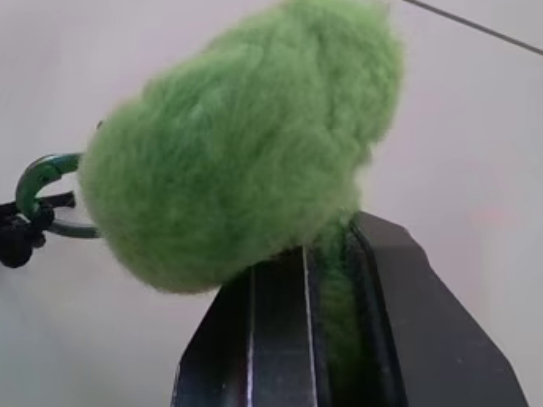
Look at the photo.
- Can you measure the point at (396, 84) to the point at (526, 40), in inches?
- Somewhere around 6 in.
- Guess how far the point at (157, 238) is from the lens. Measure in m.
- Somewhere near 0.07 m.
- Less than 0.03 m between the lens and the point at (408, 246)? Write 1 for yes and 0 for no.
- 0
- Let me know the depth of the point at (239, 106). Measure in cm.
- It's about 7 cm away.
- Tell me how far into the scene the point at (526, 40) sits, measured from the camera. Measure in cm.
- 21 cm.
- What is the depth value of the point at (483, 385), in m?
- Around 0.06 m.
